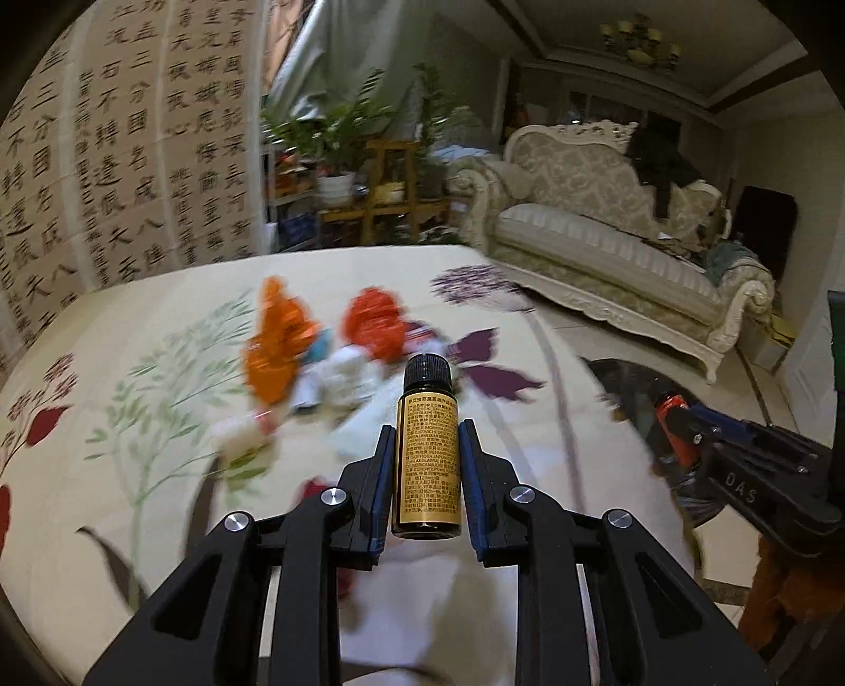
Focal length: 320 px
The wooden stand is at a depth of 47 in.
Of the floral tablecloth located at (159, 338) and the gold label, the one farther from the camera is the floral tablecloth.
